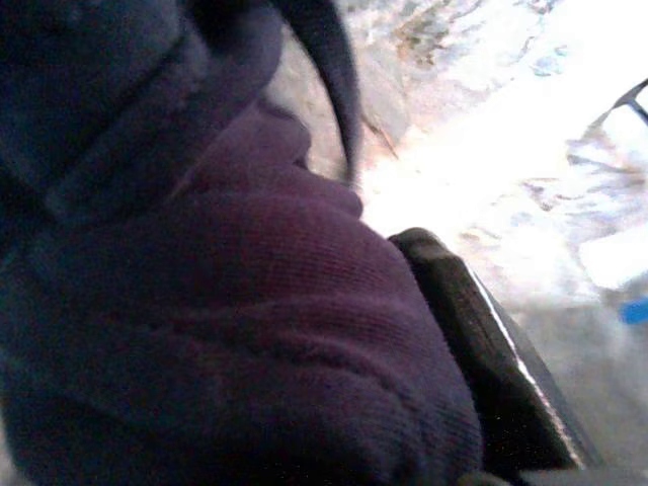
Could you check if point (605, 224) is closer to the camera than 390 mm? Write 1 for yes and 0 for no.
0

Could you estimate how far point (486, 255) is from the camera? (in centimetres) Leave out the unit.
87.1

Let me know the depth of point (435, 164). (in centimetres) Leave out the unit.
94.0

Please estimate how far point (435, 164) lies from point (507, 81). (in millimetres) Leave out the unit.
361

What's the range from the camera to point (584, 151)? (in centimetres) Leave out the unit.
102.7

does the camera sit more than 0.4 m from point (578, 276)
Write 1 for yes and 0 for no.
1

